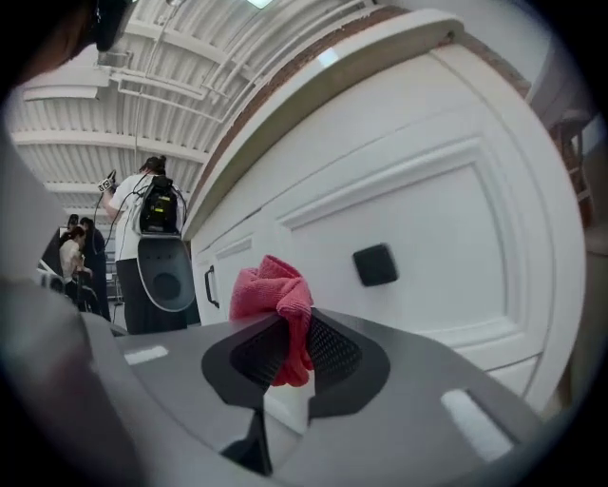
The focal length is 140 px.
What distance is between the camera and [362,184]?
11.8 cm

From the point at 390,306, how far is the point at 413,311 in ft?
0.062

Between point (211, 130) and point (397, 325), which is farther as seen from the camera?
point (211, 130)

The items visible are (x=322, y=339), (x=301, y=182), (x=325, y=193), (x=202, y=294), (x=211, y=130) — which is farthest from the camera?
(x=211, y=130)

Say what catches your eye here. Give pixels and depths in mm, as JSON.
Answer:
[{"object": "knob", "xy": [376, 265], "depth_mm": 98}, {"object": "cloth", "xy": [272, 294], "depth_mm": 95}]

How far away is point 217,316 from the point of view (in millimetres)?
366

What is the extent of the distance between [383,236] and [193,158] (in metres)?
3.129

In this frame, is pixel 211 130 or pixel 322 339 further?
pixel 211 130

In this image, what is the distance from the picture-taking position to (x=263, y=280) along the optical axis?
0.328 ft

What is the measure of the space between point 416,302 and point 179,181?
394.4 centimetres

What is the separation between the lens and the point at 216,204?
0.340m

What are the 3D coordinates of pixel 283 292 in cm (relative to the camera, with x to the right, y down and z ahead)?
(-1.4, 3.6, 9.4)

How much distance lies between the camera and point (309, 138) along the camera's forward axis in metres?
0.155

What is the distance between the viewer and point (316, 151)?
149 millimetres

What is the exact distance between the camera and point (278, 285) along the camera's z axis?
9.6cm

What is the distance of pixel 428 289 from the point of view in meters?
0.086

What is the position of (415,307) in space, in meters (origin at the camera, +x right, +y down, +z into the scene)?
(0.088, 0.053, 0.091)

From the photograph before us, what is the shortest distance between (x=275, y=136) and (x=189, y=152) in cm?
297.3
